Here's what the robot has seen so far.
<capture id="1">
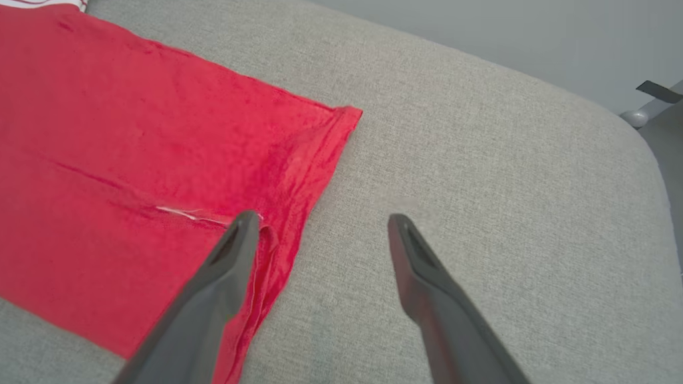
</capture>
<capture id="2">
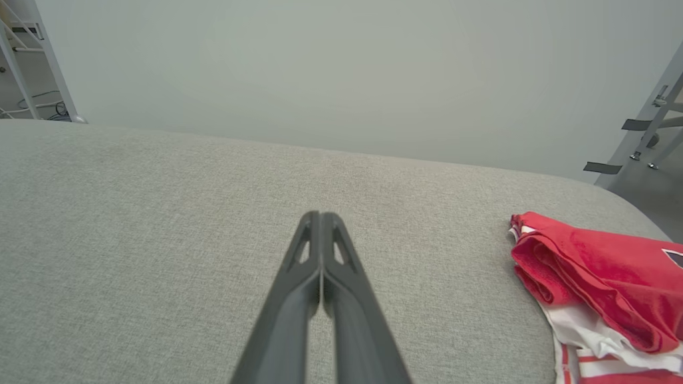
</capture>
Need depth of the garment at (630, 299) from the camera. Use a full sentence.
The estimated depth of the garment at (630, 299) from the camera is 24.6 centimeters.
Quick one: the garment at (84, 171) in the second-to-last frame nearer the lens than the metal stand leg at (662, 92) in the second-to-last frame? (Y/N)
Y.
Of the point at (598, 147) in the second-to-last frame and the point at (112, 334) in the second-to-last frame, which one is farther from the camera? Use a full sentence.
When the point at (112, 334) in the second-to-last frame and the point at (598, 147) in the second-to-last frame are compared by camera distance, the farther is the point at (598, 147) in the second-to-last frame.
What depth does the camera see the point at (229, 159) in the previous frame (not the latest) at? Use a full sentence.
The point at (229, 159) in the previous frame (not the latest) lies at roughly 24.3 centimeters from the camera.
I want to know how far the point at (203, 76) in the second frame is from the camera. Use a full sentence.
By my estimate, the point at (203, 76) in the second frame is 65.6 centimeters from the camera.
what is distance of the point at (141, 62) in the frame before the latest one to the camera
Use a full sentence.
The point at (141, 62) in the frame before the latest one has a depth from the camera of 26.6 centimeters.
